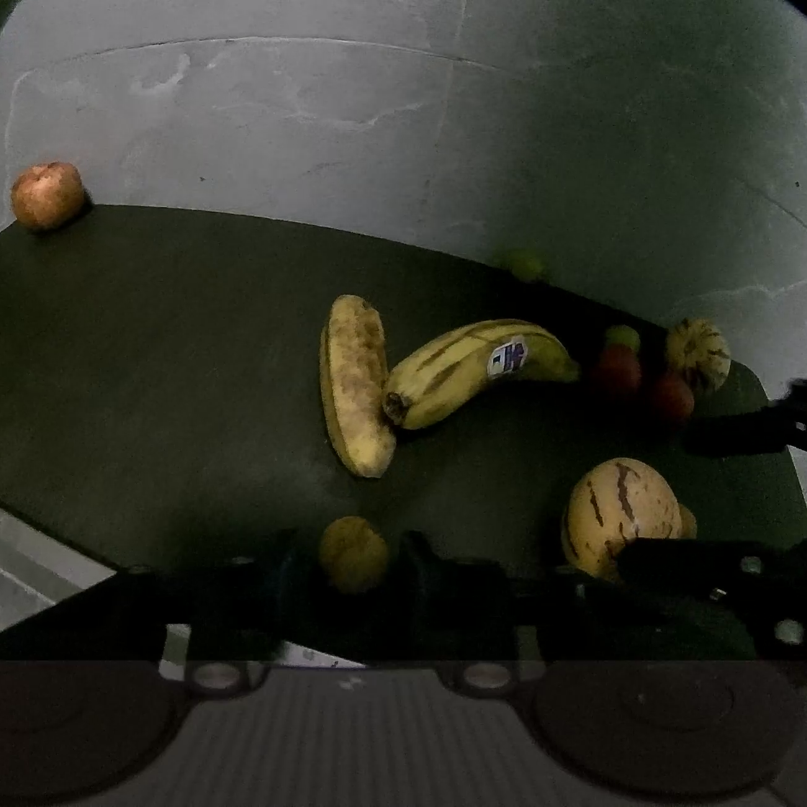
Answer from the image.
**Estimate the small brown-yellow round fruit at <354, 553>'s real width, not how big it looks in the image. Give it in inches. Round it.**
1 inch

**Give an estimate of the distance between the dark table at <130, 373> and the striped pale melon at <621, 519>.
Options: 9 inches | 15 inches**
9 inches

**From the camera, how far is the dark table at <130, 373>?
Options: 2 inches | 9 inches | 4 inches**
9 inches

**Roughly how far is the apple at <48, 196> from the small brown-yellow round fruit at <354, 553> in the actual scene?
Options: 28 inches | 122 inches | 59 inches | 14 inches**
14 inches

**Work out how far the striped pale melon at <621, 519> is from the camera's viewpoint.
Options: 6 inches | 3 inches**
6 inches

